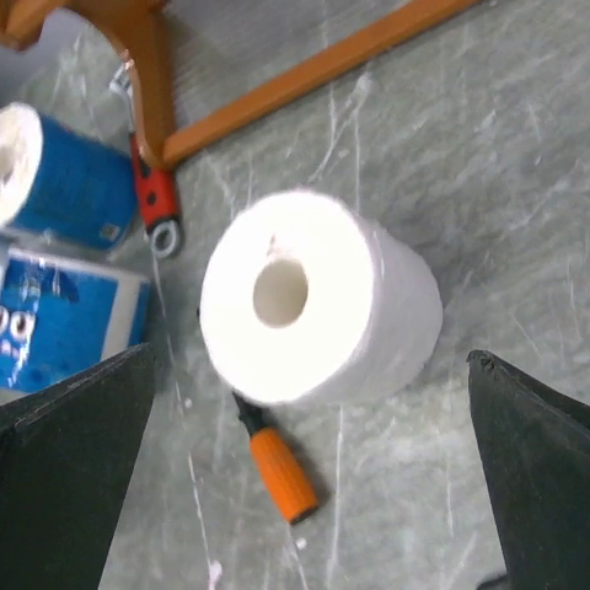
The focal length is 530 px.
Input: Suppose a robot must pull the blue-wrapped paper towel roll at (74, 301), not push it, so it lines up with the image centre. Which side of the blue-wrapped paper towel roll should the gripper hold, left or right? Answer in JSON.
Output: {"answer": "right"}
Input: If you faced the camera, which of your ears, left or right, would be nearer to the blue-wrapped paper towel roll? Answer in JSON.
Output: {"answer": "right"}
